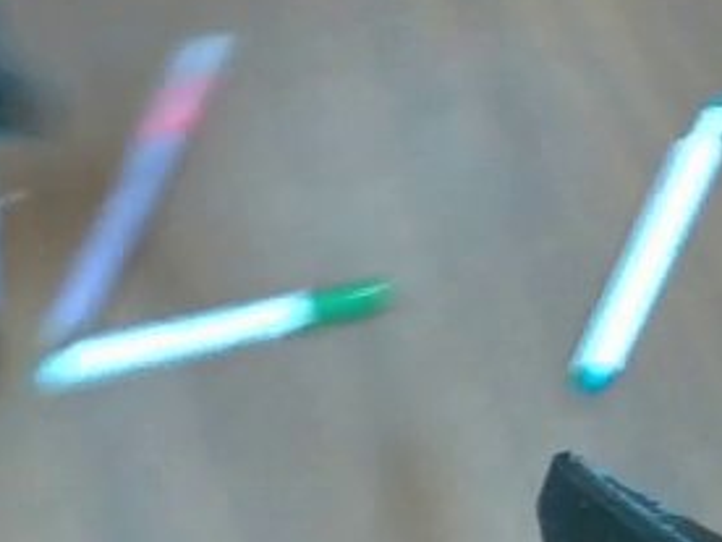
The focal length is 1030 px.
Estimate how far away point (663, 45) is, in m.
0.36
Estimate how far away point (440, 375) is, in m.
0.36
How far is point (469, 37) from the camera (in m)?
0.37
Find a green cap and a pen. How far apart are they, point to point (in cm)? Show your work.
Green cap: at (362, 299), depth: about 36.0 cm
Pen: at (676, 197), depth: about 35.4 cm
Difference in the image plane: about 11.4 cm
Depth difference = 36.0 - 35.4 = 0.6 cm
Straight-line distance = sqrt(difference in the image plane^2 + depth difference^2) = sqrt(11.4^2 + 0.6^2) = 11.4 cm
